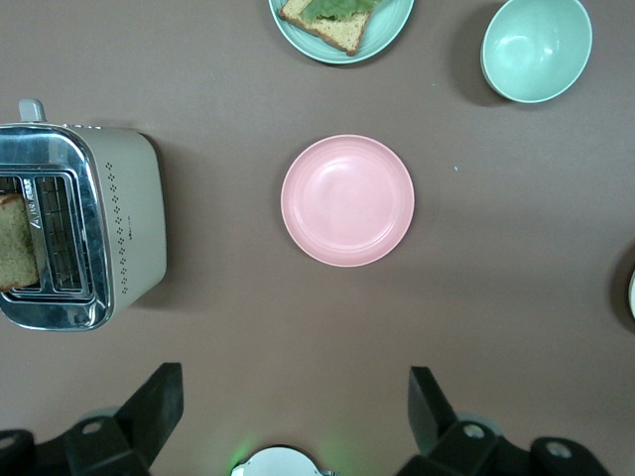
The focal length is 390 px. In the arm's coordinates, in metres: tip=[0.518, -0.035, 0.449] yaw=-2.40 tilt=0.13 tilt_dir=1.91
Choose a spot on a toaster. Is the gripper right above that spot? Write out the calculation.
Toaster: at (86, 180)
Going straight down, the gripper lands at: (328, 223)
Gap right in the image ≈ -0.265 m
Gap up in the image ≈ 0.079 m
Image right, in the arm's axes = (cos(yaw), sin(yaw)) = (cos(-2.40), sin(-2.40)) = (-0.737, -0.675)
Image up, in the arm's axes = (-sin(yaw), cos(yaw)) = (0.675, -0.737)
Move = gap right × image right + gap up × image up = -0.265 × (-0.737, -0.675) + 0.079 × (0.675, -0.737) = (0.249, 0.121) m
Goal = tip + move = (0.518, -0.035) + (0.249, 0.121) = (0.767, 0.086) m
Length of the move = √(0.249² + 0.121²) = 0.277 m
Lined up (within 0.02 m)? 0.277 ≥ 0.02, so no
